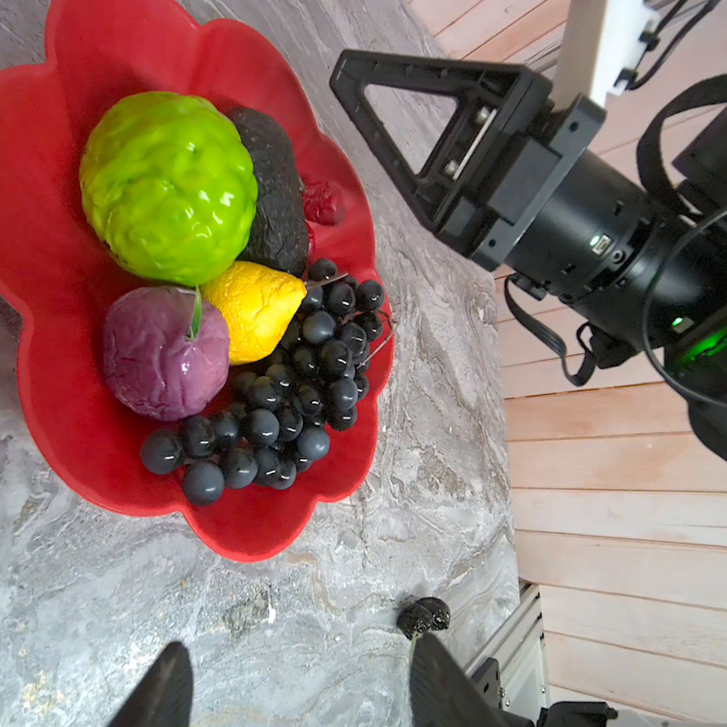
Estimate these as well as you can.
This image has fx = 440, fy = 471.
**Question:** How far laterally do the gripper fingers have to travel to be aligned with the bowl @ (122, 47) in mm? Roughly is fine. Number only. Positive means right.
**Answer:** -74

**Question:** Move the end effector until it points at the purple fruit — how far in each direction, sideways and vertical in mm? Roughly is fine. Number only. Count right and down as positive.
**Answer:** -54, -17

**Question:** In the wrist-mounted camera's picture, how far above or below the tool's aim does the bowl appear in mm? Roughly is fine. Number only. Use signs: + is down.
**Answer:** -132

